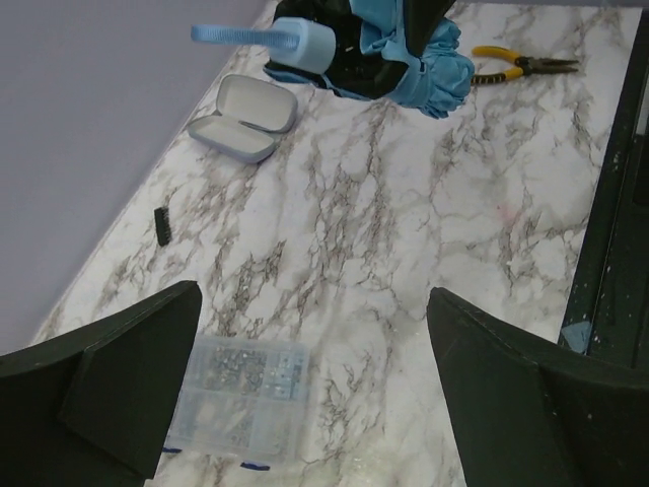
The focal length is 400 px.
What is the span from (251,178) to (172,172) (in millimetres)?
169

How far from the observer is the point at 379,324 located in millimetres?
506

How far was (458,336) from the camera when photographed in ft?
0.38

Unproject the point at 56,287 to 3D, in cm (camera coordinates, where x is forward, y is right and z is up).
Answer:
(66.3, -45.7, -6.6)

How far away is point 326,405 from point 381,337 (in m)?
0.11

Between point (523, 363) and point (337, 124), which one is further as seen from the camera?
point (337, 124)

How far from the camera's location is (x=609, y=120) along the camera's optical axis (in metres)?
0.55

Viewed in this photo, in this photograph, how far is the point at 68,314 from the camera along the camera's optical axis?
0.65 metres

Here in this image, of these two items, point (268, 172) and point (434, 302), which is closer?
point (434, 302)

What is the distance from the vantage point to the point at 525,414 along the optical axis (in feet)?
0.25

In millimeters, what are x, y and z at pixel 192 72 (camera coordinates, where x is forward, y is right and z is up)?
(781, -268, 348)

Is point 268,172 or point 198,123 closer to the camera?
point 268,172

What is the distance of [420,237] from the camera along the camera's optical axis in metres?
0.54

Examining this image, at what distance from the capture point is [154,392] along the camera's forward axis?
0.11m

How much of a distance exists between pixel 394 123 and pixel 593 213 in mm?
315

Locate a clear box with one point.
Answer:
[238, 406]

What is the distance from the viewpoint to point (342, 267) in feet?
1.82

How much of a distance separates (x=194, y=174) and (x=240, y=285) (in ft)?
0.84
